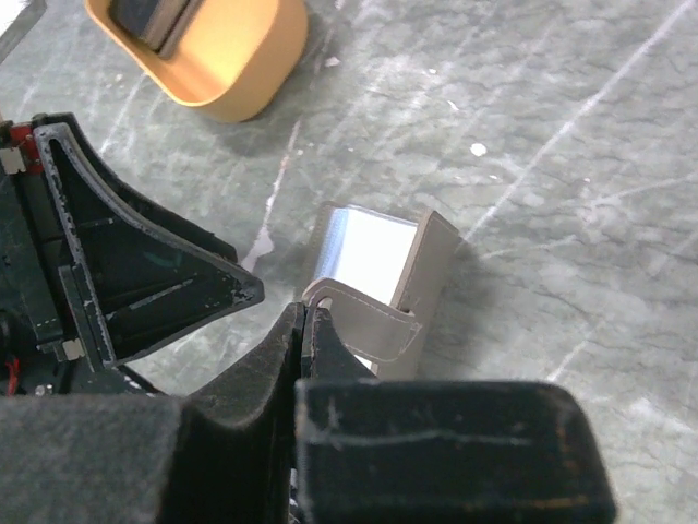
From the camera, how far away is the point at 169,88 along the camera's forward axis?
11.82 inches

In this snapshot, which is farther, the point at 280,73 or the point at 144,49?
the point at 144,49

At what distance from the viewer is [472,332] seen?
0.820ft

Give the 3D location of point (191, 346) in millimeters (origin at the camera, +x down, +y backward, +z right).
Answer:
(60, -331, -112)

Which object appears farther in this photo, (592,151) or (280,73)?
(280,73)

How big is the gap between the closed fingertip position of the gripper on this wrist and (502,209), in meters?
0.143

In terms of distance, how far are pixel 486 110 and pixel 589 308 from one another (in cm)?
11.4

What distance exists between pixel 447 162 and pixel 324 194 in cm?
7.8

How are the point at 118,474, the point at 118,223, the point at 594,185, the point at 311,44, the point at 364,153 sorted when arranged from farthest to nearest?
the point at 311,44, the point at 364,153, the point at 594,185, the point at 118,223, the point at 118,474

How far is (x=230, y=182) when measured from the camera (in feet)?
1.072

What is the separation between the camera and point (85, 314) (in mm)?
187

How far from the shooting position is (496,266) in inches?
9.74

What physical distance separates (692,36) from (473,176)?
11.1 cm

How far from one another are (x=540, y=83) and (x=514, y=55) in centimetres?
2.2

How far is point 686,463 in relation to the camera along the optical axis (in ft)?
0.683

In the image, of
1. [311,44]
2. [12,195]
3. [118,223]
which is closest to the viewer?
[12,195]

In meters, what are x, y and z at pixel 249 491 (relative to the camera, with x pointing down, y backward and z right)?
(0.028, -0.056, -0.012)

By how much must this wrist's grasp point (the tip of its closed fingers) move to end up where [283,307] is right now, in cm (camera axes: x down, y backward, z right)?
(1.1, -15.2, -3.0)

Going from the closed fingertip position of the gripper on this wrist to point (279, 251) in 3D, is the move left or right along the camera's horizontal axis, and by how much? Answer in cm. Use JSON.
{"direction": "left", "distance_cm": 3.3}

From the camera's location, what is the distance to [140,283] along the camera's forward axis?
0.671 ft

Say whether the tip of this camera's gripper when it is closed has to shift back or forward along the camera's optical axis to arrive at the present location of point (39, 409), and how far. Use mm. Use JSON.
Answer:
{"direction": "back", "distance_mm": 116}

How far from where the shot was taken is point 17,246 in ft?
0.576

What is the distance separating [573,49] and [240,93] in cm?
18.5

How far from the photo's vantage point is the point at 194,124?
1.133 feet

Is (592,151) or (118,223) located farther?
(592,151)

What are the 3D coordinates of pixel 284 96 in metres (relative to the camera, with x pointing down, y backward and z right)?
(-0.110, -0.312, -0.043)

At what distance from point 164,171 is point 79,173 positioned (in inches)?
7.52
